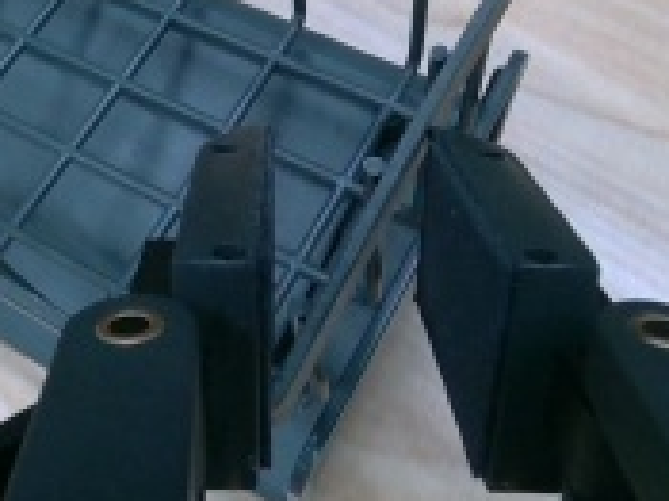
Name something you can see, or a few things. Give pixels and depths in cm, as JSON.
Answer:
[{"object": "basket", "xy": [47, 116], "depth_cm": 20.7}]

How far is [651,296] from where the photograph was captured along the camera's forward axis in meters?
0.199

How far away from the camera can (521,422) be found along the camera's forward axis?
0.277 feet

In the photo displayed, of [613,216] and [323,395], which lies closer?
[323,395]

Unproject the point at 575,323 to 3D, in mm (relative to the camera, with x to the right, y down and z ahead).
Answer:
(22, 7, 79)

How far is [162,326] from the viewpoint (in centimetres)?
7.3

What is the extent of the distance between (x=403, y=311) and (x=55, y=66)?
0.110 meters

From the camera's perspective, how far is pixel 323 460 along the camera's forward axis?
17.4 cm

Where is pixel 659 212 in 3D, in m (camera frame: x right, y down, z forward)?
(0.079, -0.010, 0.207)

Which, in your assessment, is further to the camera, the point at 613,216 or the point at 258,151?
the point at 613,216

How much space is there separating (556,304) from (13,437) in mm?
49

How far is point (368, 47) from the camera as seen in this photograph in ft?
0.748

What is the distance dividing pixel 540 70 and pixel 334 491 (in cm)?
12.1

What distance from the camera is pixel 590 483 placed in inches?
3.10

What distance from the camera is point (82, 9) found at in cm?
21.7

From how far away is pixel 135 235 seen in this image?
19.7 centimetres

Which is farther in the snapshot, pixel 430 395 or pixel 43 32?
pixel 43 32
